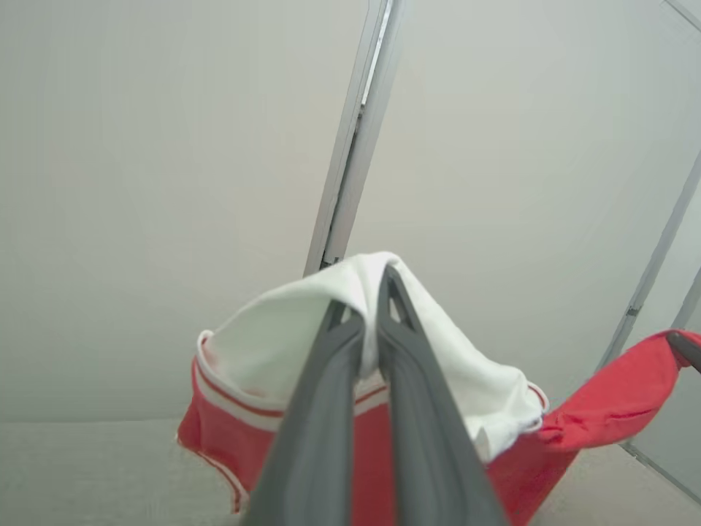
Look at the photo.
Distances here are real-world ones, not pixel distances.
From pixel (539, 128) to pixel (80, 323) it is 96.5 cm.
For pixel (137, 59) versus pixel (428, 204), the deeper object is pixel (428, 204).
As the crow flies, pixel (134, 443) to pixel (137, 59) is 49.7 cm.
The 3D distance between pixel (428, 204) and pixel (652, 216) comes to 78.4 cm.
